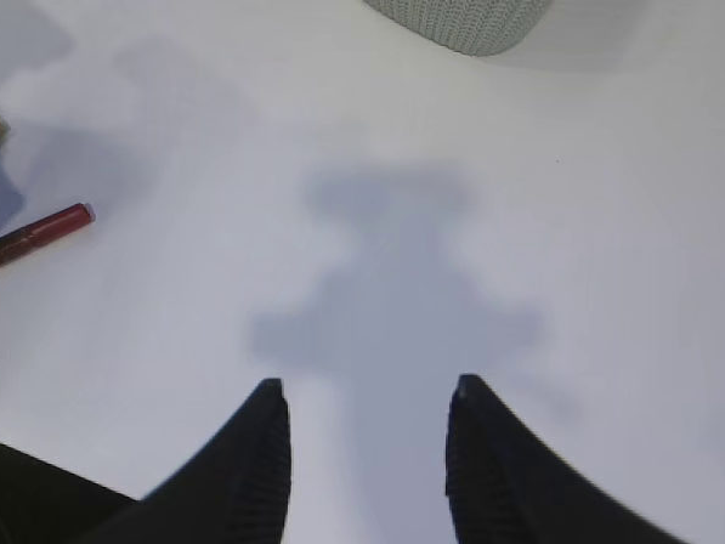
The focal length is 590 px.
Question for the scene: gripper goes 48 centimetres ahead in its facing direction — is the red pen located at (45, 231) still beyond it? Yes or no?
no
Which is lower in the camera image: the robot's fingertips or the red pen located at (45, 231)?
the robot's fingertips
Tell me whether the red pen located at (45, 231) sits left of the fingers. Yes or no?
yes
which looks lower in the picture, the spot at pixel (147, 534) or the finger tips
the spot at pixel (147, 534)
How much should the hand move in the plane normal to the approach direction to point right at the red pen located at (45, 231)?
left: 17.8 centimetres, down: 4.8 centimetres
